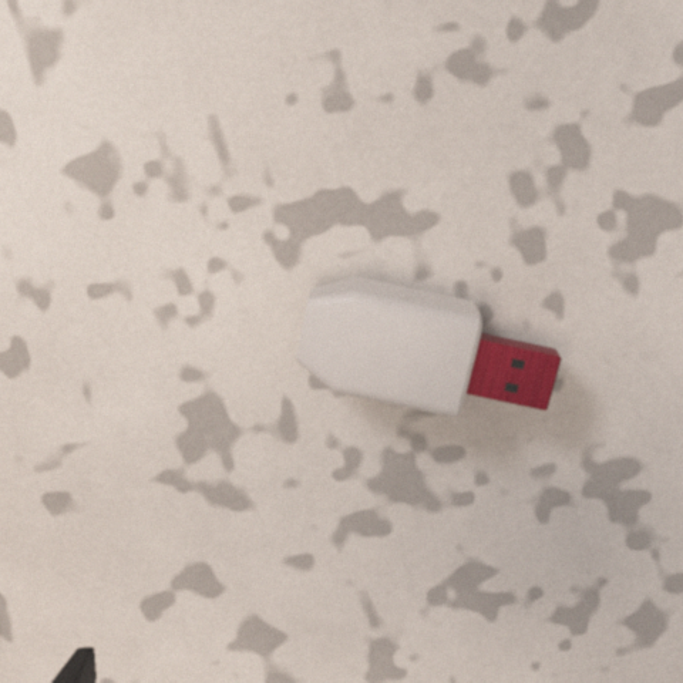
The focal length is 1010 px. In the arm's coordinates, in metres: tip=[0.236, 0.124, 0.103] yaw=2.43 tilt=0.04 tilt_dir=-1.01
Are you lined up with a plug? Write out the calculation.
Plug: at (417, 349)
Where the gripper would land: (413, 550)
Gap right in the image: about -0.001 m
Gap up in the image: about 0.036 m
Image right, in the arm's axes = (cos(yaw), sin(yaw)) = (cos(2.43), sin(2.43)) = (-0.757, 0.653)
Image up, in the arm's axes = (-sin(yaw), cos(yaw)) = (-0.653, -0.757)
Move = gap right * image right + gap up * image up = -0.001 * (-0.757, 0.653) + 0.036 * (-0.653, -0.757) = (-0.023, -0.028) m
Goal = tip + move = (0.236, 0.124) + (-0.023, -0.028) = (0.213, 0.096) m
Distance to move = sqrt((-0.023)^2 + (-0.028)^2) = 0.036 m
Lined up (within 0.02 m)? 0.036 >= 0.02, so no
